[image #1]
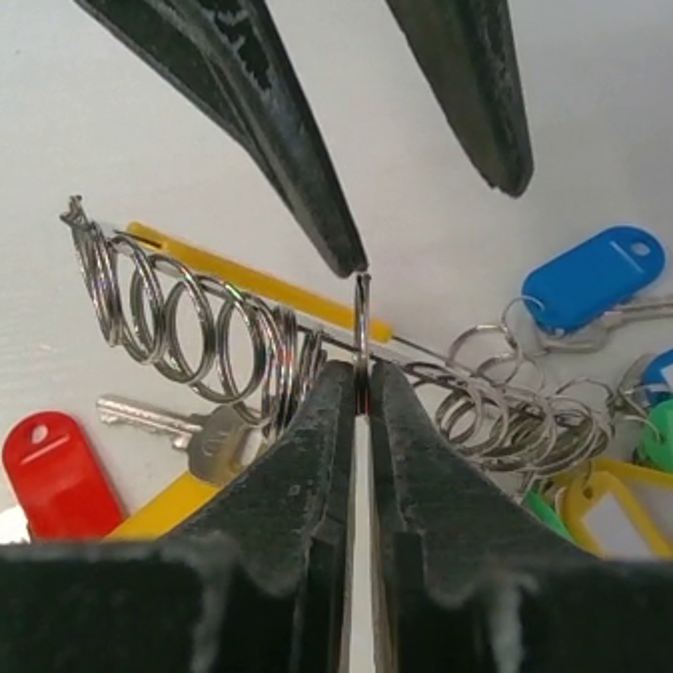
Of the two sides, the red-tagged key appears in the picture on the left.
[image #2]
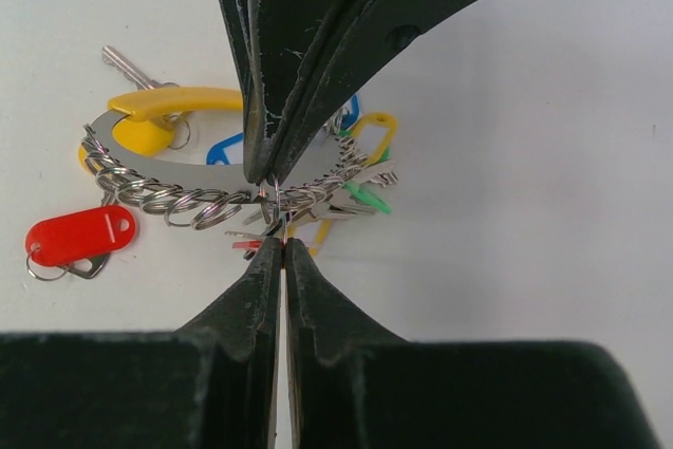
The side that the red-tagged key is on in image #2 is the left.
